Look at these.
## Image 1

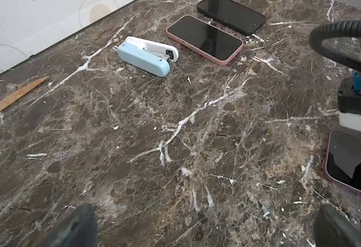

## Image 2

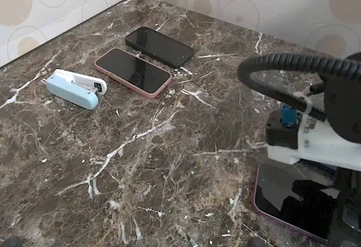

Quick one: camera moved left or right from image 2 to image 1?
Left.

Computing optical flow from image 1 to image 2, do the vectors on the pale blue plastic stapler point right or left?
Left.

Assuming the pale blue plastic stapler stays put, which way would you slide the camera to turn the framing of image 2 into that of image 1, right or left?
Left.

